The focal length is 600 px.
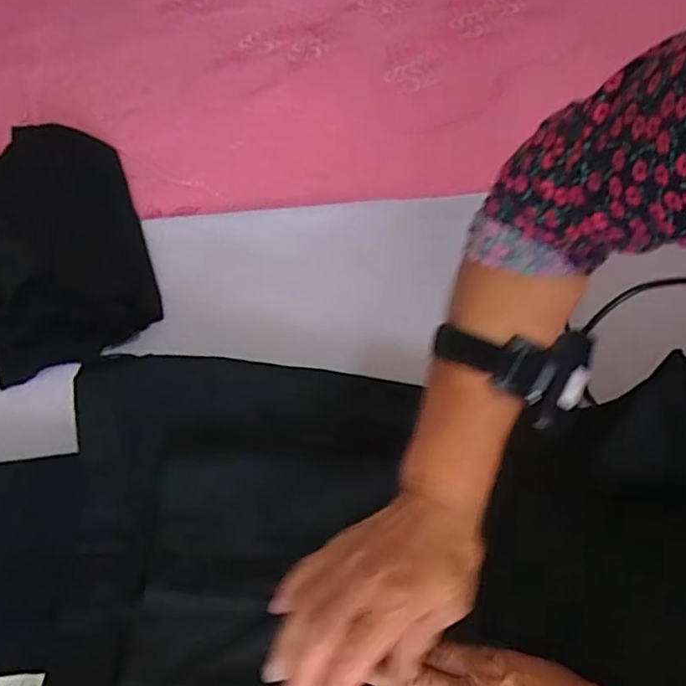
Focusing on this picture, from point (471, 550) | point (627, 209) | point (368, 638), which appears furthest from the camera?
point (471, 550)

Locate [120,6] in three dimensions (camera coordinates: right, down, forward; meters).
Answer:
(-0.318, -0.479, 0.878)

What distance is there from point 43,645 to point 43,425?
18.6 cm

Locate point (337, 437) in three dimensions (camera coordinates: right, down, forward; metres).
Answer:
(-0.004, 0.079, 0.495)

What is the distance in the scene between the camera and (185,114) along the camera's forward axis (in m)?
0.759

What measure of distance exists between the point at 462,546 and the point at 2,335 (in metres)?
0.441

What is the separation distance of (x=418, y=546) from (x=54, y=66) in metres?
0.791

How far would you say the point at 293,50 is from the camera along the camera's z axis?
82.6 centimetres

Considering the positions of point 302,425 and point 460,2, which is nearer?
point 302,425

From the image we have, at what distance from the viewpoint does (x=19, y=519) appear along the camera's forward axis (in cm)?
46.4

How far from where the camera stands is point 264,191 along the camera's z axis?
69.9 centimetres

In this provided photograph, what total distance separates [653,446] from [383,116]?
51.9cm

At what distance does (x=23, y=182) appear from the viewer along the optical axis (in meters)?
0.615

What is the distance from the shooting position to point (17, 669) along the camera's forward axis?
404 millimetres

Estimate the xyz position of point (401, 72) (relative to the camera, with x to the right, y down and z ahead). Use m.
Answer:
(0.076, -0.348, 0.791)

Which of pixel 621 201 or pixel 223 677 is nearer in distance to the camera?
pixel 621 201

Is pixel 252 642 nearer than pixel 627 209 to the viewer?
No

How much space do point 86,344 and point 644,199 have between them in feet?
1.559

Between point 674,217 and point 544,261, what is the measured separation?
0.086 meters

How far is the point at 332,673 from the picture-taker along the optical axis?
0.320 m

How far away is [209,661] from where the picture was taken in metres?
0.405

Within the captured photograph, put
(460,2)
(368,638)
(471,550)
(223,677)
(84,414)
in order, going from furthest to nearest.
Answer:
(460,2), (84,414), (223,677), (471,550), (368,638)

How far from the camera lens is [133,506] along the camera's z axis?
18.38 inches
